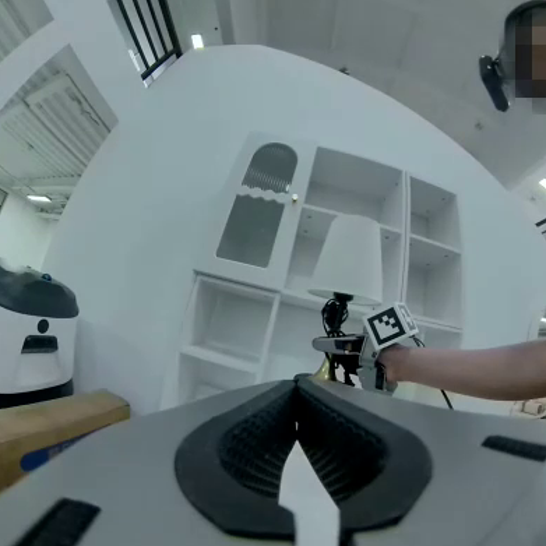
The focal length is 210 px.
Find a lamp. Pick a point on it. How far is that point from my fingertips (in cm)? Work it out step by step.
Where the fingertips would meet: at (311, 381), depth ≈ 11.0 cm
Lamp: at (352, 259), depth ≈ 38.0 cm
Forward = object depth - fingertip depth = 38.0 - 11.0 = 27.0 cm
Right of the fingertips ≈ 9.5 cm
Down from the fingertips ≈ -10.1 cm
Straight-line distance = sqrt(forward^2 + right^2 + down^2) = sqrt(27.0^2 + 9.5^2 + (-10.1)^2) = 30.4 cm
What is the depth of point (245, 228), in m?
0.701
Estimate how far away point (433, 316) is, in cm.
88.0
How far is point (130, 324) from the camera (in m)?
0.833
